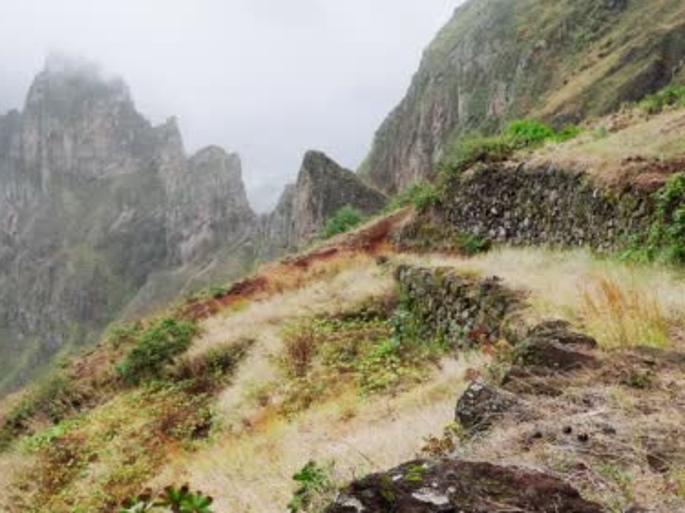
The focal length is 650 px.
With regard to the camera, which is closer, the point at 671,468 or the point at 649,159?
the point at 671,468

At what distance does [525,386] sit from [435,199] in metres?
17.1

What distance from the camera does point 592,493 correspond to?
3005mm

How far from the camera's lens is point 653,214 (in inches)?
389

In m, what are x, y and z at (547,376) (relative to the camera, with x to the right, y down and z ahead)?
(1.45, 0.86, 4.73)

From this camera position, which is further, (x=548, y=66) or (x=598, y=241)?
(x=548, y=66)

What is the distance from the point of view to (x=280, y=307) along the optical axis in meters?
14.2

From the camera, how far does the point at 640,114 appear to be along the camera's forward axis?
1946 centimetres

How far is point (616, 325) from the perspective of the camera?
6.06 m

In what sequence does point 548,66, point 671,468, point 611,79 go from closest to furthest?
1. point 671,468
2. point 611,79
3. point 548,66

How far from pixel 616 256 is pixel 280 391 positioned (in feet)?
18.1

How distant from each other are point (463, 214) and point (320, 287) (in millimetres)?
5982

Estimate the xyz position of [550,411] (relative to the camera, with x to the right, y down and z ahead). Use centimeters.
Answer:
(128, 96, 408)

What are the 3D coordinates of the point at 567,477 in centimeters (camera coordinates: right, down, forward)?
(106, 105, 316)

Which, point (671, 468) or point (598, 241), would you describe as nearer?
point (671, 468)

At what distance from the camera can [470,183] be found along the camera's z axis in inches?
756

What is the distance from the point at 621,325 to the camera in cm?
602

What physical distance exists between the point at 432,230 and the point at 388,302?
8.51m

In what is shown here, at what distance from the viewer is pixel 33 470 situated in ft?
31.0

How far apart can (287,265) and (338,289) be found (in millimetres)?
9500

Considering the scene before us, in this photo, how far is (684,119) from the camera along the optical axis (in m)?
14.7

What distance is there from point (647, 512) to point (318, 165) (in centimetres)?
6686

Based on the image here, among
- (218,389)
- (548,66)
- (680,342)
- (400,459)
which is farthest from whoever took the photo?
(548,66)
